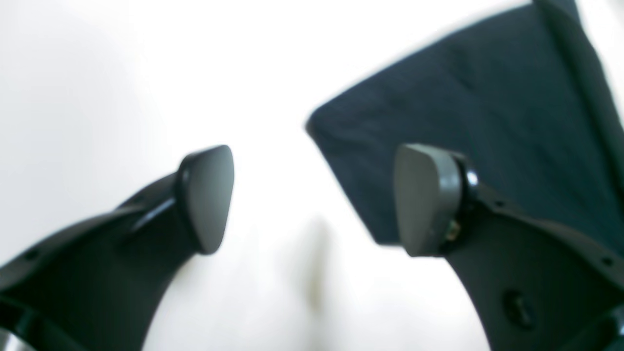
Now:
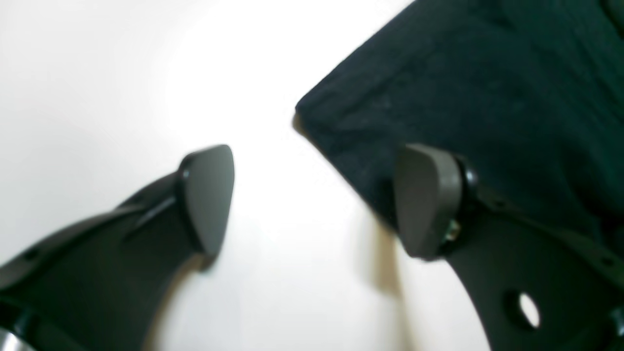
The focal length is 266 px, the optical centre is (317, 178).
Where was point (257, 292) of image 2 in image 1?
[264, 241]
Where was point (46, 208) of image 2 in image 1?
[129, 146]
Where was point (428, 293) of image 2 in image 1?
[380, 270]
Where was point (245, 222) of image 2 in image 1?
[267, 190]
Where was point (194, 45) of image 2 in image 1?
[258, 50]
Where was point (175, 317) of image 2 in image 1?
hidden
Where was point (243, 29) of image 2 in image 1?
[296, 46]
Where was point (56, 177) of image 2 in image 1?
[140, 125]
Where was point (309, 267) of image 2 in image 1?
[303, 233]
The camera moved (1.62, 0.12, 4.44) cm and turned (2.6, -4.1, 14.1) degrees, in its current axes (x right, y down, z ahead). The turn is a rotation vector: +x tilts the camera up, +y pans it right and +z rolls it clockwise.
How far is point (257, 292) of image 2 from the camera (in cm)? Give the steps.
Same point in image 1: (264, 241)
Lens distortion: small
Without the rotation = (264, 241) rotated by (-2.6, 4.1, -14.1) degrees = (301, 262)
Shift in x = 301 - 257 = 44 px
Pixels from centre = 301 - 317 = -16 px
Depth = (focal length * move right - pixels from centre * move ahead) / shift = (266 * 1.62 - (-16) * 4.44) / 44 = (430.92 - (-71.04)) / 44 = 501.96 / 44 = 11.4 cm
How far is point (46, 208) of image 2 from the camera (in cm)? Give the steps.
Same point in image 1: (129, 146)
Lens distortion: small
Without the rotation = (129, 146) rotated by (-2.6, 4.1, -14.1) degrees = (156, 201)
Shift in x = 156 - 46 = 110 px
Pixels from centre = 156 - 317 = -161 px
Depth = (focal length * move right - pixels from centre * move ahead) / shift = (266 * 1.62 - (-161) * 4.44) / 110 = (430.92 - (-714.84)) / 110 = 1145.76 / 110 = 10.4 cm
